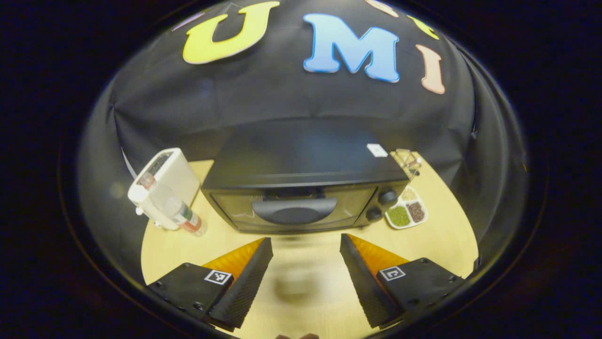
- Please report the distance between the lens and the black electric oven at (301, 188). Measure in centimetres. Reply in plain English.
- It's roughly 18.1 centimeters from the lens.
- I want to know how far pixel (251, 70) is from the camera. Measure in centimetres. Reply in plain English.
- Pixel (251, 70) sits about 33.9 centimeters away.
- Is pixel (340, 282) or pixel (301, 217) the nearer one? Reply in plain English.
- It looks like pixel (301, 217) is nearer.
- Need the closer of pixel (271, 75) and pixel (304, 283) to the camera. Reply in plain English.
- Pixel (304, 283) sits closer.
